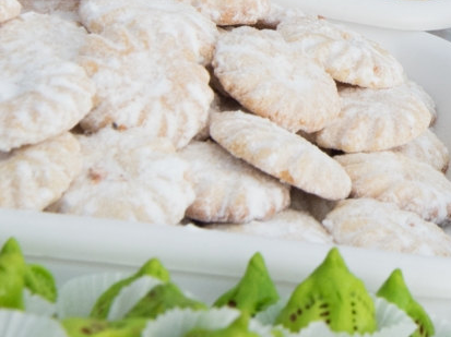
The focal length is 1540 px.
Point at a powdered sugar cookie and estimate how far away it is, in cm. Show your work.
Pixel: (280, 154)
Opposite edges: (210, 118), (349, 189)
Apparent size = sqrt((349 - 210)^2 + (189 - 118)^2) = 156 px
True size: about 5.6 cm
Depth = focal length * true size / apparent size = 1540 * 5.6 / 156 = 55.3 cm
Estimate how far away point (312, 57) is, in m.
0.606
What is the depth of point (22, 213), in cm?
49.2
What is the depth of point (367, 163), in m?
0.587
